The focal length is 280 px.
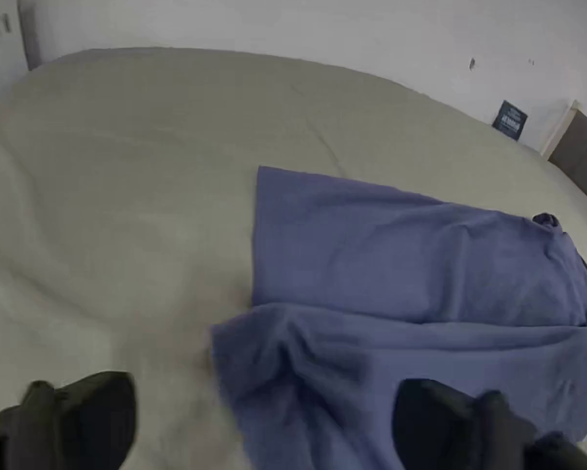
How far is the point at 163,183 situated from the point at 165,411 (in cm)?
19.1

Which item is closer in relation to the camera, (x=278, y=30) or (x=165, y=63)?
(x=165, y=63)

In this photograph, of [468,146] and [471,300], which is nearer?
[471,300]

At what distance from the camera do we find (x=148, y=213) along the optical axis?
0.206 metres

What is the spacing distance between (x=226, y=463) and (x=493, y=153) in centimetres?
77.9

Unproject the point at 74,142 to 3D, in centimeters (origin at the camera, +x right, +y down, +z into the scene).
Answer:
(-26.3, -12.1, 25.4)

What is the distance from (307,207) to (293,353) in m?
0.132

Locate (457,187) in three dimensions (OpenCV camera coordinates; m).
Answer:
(0.242, -0.073, 0.360)

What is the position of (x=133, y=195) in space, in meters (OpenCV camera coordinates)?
(-0.140, -0.037, 0.215)

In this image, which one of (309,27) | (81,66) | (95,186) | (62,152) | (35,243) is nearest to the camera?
(35,243)

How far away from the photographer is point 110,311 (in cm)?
14.8

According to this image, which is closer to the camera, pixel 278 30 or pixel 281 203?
pixel 281 203

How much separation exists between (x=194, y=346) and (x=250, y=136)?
24.8 cm

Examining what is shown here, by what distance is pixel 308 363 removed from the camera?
0.147 metres

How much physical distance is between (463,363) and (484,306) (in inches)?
2.89

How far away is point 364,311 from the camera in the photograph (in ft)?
0.618

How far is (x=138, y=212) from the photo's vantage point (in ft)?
0.670

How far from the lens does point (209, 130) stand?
0.308 meters

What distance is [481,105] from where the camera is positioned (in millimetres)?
860

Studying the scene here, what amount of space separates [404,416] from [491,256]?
26.0 cm

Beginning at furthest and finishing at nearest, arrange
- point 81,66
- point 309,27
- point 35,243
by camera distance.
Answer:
point 309,27 → point 81,66 → point 35,243

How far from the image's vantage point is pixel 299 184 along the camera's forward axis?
0.854 feet

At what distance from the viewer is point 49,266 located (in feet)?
0.502
